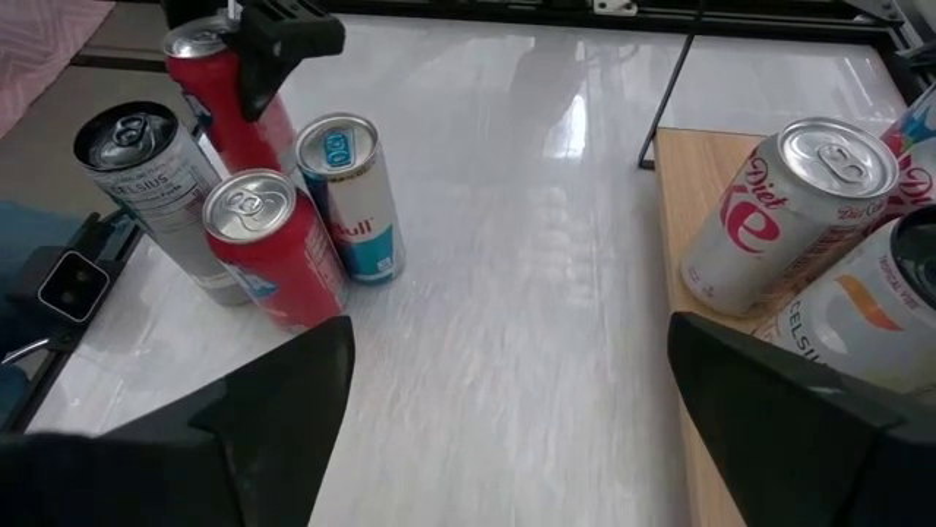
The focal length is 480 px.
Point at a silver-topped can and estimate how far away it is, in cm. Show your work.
Pixel: (340, 154)
Edge pixels: (317, 208), (390, 190)
Size in the image = √((390 − 317)² + (208 − 190)²) = 75 px
Physical size ≈ 4.7 cm
Distance from the camera = focal length × physical size ÷ size in the image = 480 × 4.7 ÷ 75 = 30.1 cm
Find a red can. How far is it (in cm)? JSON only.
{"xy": [268, 233], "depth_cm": 26.8}
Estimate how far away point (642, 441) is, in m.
0.320
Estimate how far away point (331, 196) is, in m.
0.291
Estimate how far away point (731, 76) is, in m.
0.522
